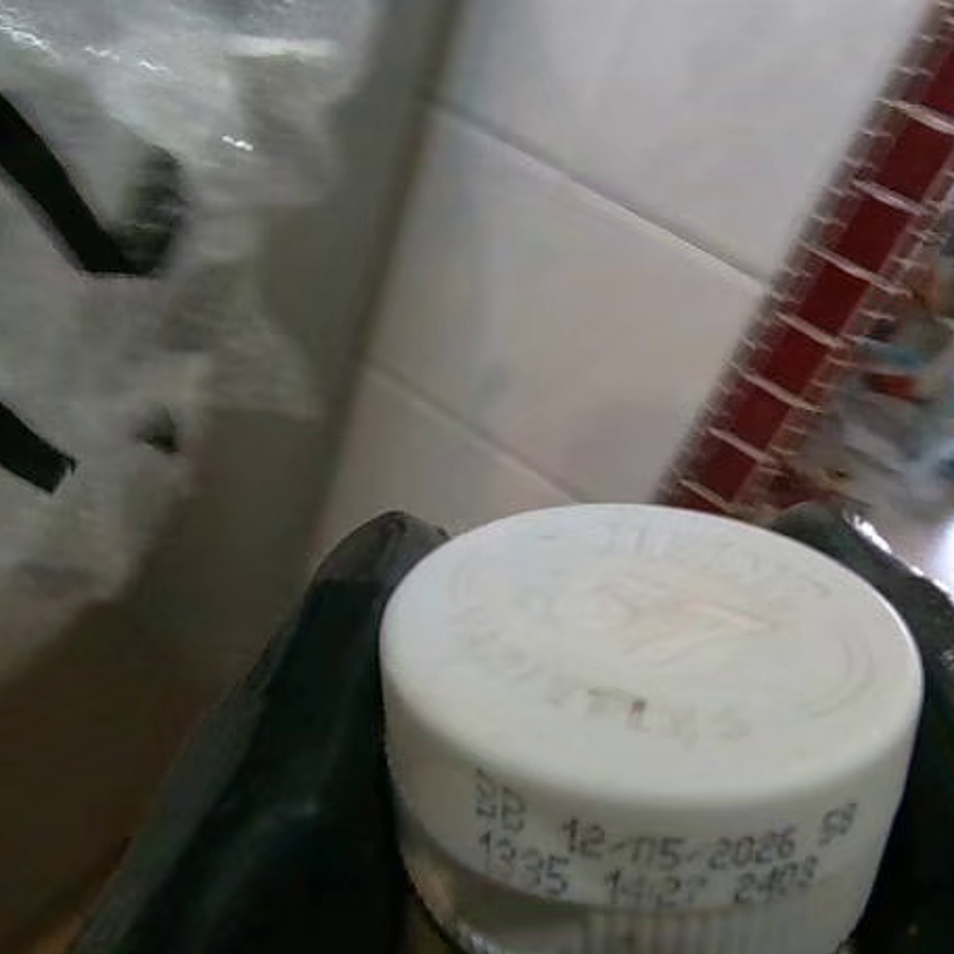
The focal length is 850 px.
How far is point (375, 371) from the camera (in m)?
0.77
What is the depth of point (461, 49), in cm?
62.0
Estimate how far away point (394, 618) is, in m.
0.07
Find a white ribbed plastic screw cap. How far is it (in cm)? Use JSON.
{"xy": [649, 722], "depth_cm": 5.7}
